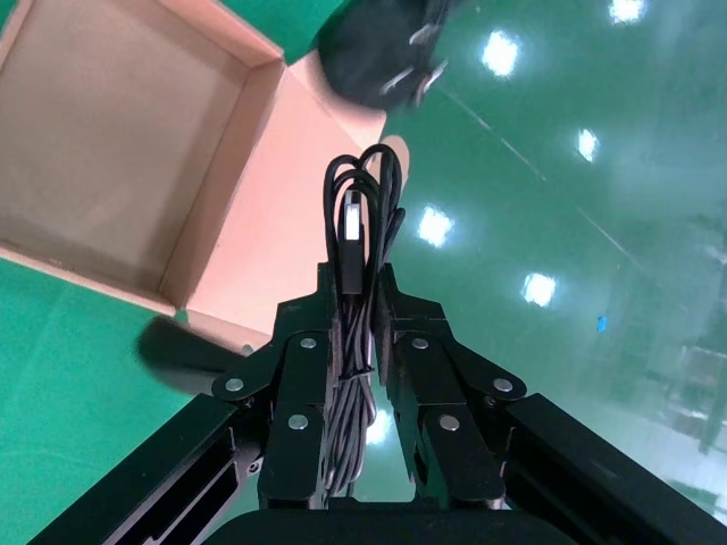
Operator: From the camera's viewpoint, is point (67,459) closer in than point (201,504)?
(A) No
(B) Yes
Robot: A
Operator: Compute the depth of point (14,111) in camera coordinates.
(A) 342 millimeters
(B) 601 millimeters
(C) 1054 millimeters
Robot: A
Operator: Kindly provide the distance between point (567,328) and point (287,136).
(A) 654 millimeters
(B) 999 millimeters
Robot: A
Operator: I'm wondering how far point (67,459) is from point (499,309).
(A) 1244 millimeters
(B) 2633 millimeters
(C) 588 millimeters
(D) 278 millimeters
Robot: C
